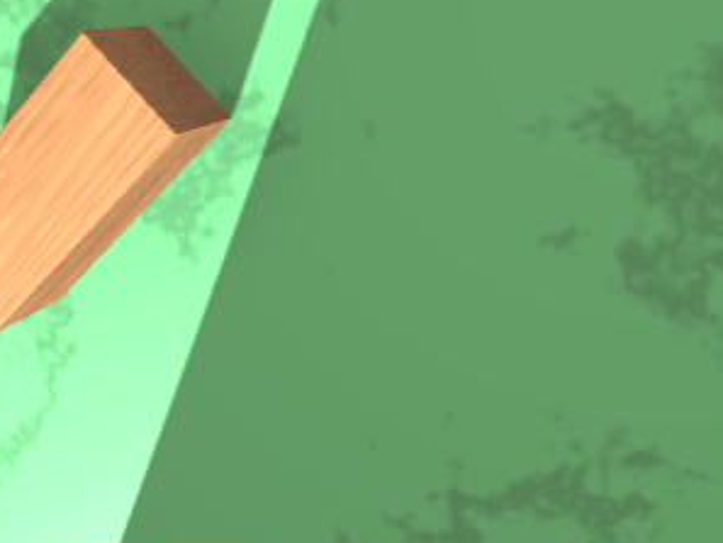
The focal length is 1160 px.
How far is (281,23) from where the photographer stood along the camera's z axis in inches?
13.58

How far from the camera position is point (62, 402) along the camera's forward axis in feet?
1.28

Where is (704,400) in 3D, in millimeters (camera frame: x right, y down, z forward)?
(95, 37, 341)

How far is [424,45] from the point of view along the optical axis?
0.34m

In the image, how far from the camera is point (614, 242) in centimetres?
33.7

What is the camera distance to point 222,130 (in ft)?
1.17

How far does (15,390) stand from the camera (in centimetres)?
39.4

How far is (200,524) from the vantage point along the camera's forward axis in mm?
389

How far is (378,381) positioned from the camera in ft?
1.19
